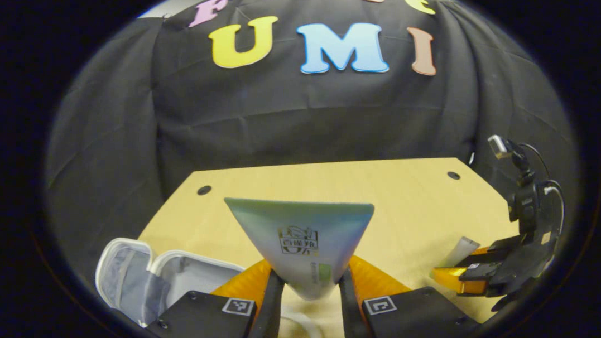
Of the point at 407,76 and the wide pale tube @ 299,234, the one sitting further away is the point at 407,76.
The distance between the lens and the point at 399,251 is 276 millimetres.
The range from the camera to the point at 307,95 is 748 millimetres.
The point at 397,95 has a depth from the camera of 689 millimetres.
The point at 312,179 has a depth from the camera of 569 millimetres.
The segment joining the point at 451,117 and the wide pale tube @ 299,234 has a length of 1084 millimetres.
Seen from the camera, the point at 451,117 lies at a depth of 677 millimetres.
